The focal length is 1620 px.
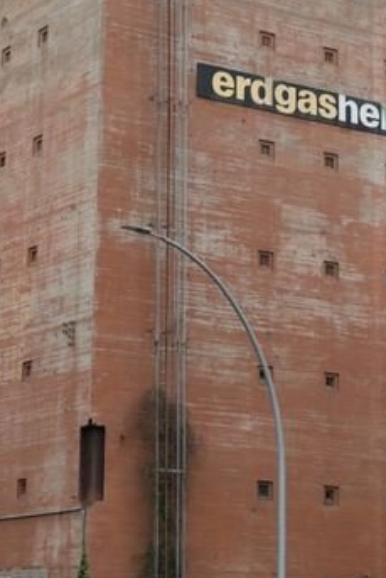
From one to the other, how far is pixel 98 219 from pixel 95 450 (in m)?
6.39

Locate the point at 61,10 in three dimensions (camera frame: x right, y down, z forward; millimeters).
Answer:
(-3915, -8289, 48565)

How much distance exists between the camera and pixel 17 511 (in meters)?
46.2

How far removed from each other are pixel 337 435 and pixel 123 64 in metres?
12.5

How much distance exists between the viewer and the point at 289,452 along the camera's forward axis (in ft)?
152

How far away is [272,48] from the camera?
49.2 metres

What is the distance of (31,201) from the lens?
48.2 meters

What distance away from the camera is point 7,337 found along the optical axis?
48.0 metres

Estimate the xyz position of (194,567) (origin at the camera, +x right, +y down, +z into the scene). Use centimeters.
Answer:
(5, 758, 4427)

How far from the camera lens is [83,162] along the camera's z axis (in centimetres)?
4613

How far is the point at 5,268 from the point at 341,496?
1201 centimetres

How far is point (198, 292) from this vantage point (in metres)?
45.9

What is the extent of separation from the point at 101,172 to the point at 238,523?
10499 mm

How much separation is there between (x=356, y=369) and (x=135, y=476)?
827 cm

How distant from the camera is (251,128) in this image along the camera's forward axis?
158 feet

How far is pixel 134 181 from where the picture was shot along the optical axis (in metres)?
46.0

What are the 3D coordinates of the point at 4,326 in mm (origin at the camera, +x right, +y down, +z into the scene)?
(-5579, 1097, 48239)

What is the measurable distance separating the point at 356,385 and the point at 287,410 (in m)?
2.83
